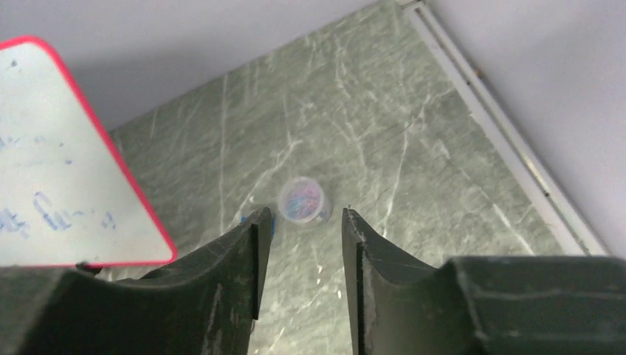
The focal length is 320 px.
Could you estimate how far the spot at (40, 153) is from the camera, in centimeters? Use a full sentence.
The range from the camera to the spot at (40, 153) is 37.4cm.
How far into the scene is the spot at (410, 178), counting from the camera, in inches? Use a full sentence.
Seen from the camera, the spot at (410, 178) lies at a depth of 17.0in.
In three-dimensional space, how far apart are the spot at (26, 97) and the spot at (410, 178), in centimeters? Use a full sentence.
distance from the spot at (26, 97) to the spot at (410, 178) is roughly 45.0cm
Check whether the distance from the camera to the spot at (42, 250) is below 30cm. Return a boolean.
false
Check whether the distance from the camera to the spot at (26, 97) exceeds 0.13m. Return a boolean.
true
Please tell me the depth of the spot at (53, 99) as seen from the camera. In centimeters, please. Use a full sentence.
Relative to the camera, the spot at (53, 99) sits at a depth of 32.8cm.
